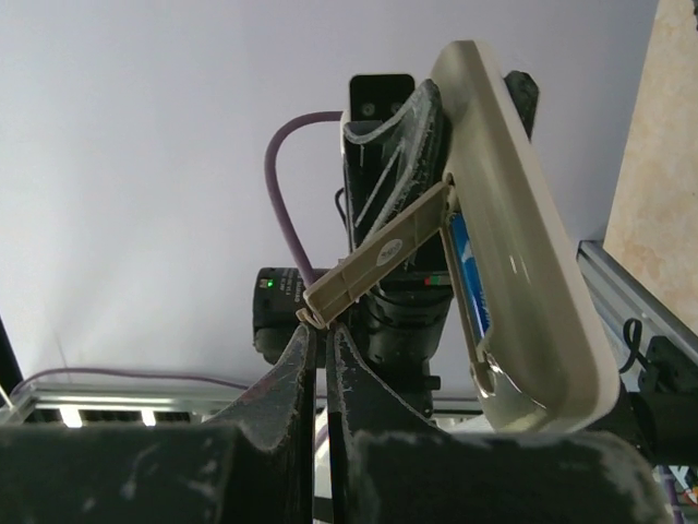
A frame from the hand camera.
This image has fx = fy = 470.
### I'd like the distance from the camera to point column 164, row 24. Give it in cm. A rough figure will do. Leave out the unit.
56

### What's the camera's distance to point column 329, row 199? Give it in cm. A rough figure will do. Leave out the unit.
65

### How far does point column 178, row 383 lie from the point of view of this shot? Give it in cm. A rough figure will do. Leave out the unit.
82

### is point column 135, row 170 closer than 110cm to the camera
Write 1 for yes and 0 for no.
1

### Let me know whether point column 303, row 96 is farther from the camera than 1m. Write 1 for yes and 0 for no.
0

